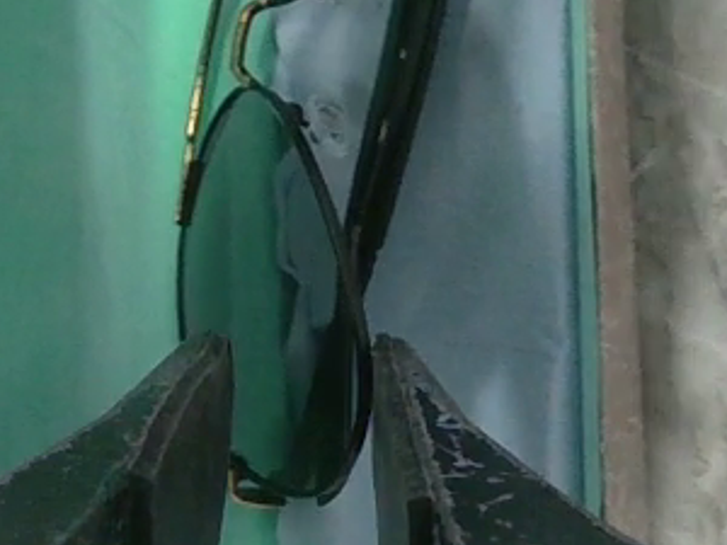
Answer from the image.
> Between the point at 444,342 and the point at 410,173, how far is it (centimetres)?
2.9 centimetres
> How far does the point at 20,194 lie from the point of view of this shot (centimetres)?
14.4 centimetres
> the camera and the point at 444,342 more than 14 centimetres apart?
Yes
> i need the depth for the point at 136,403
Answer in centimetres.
11.1 centimetres
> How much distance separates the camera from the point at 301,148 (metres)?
0.183 metres
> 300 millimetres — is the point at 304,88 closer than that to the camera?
Yes
